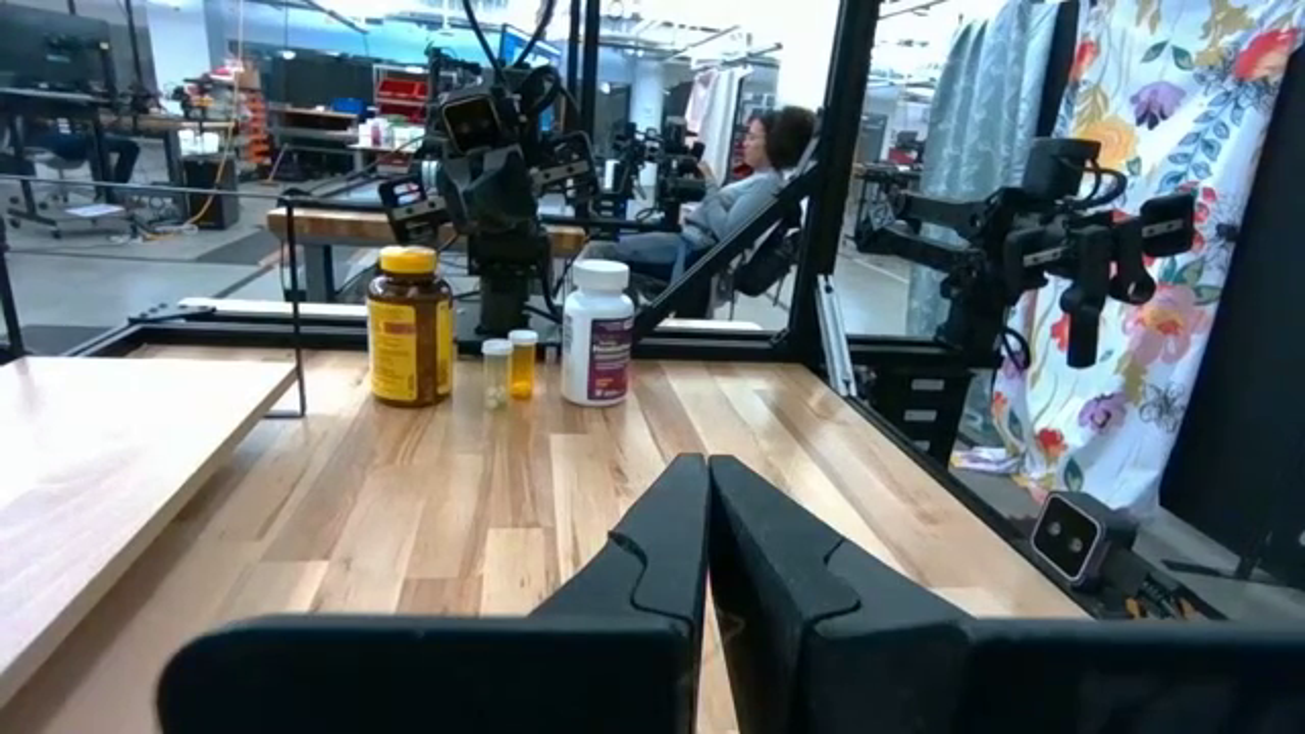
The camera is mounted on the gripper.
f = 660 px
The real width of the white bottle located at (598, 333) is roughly 61 mm.
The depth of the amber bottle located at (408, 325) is 562 mm.
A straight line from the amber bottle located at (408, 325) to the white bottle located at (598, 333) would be 162 mm long.
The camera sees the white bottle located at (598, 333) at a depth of 589 mm.
